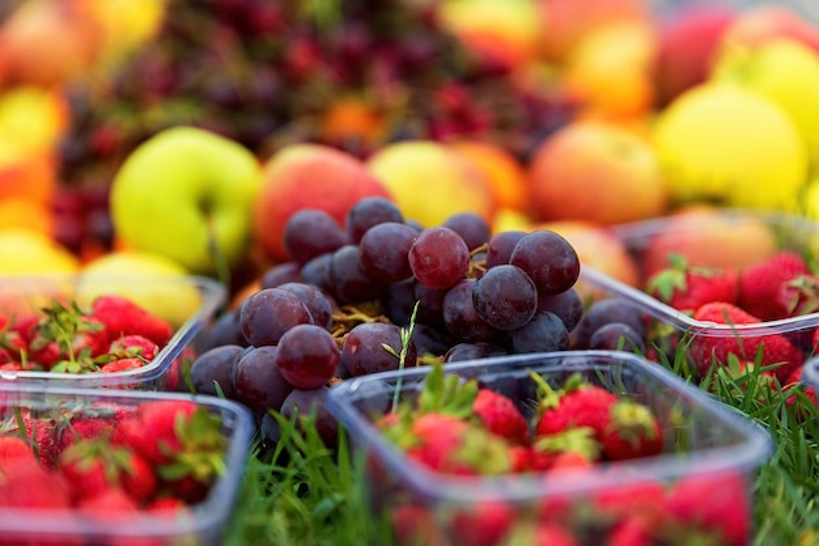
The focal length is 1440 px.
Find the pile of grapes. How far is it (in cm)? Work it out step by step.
Pixel: (385, 304)
Edge pixels: (200, 347), (577, 261)
Span in the image = √((577 - 200)² + (347 - 261)²) = 387 px
True span ≈ 13.3 cm
Distance = focal length · true span / span in the image = 1440 · 13.3 / 387 = 49.5 cm
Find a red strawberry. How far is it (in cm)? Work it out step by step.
Pixel: (741, 342)
Edge pixels: (694, 317), (803, 362)
Span in the image = √((803 - 694)² + (362 - 317)²) = 118 px
True span ≈ 4.3 cm
Distance = focal length · true span / span in the image = 1440 · 4.3 / 118 = 52.5 cm
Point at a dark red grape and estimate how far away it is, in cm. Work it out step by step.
Pixel: (374, 350)
Edge pixels: (342, 351), (414, 346)
Span in the image = √((414 - 342)² + (351 - 346)²) = 72 px
True span ≈ 2.4 cm
Distance = focal length · true span / span in the image = 1440 · 2.4 / 72 = 48.0 cm
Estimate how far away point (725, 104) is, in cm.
76.1
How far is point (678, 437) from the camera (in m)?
0.434
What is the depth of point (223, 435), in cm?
43.2
